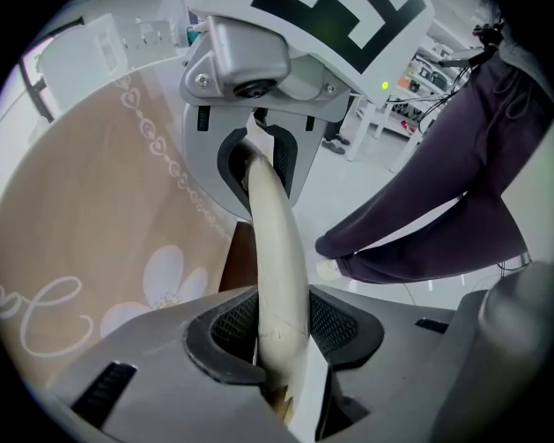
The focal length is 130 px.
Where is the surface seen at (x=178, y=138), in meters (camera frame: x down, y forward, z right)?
(-0.086, 0.108, -0.104)

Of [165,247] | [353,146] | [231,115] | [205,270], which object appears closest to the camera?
[231,115]

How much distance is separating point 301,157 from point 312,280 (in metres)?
0.740

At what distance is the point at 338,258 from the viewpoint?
67.7cm

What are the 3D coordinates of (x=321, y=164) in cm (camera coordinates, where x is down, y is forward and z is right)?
(-49.5, 106.3, 37.8)

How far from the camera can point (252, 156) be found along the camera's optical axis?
10.9 cm

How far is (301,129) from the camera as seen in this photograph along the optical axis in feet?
0.278

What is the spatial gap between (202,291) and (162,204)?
15.1 cm

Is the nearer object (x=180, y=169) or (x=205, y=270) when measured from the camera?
(x=180, y=169)

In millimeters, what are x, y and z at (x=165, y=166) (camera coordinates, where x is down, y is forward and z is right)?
(-52, 102, -108)

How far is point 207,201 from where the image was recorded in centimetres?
18.0

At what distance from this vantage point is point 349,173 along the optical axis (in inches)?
40.02

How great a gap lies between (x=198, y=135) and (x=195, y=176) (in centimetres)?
2.9

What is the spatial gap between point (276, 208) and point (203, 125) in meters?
0.069

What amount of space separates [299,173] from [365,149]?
1.595 m

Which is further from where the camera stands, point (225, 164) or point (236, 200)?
point (236, 200)

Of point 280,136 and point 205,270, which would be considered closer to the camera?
point 280,136

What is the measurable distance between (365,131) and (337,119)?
1.152 meters

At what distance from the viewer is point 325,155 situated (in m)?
1.111

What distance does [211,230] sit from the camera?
0.201 metres

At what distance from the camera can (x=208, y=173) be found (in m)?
0.086

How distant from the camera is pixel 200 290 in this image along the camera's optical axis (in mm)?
181

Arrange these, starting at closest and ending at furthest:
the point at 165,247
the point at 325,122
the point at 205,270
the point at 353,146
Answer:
1. the point at 325,122
2. the point at 165,247
3. the point at 205,270
4. the point at 353,146
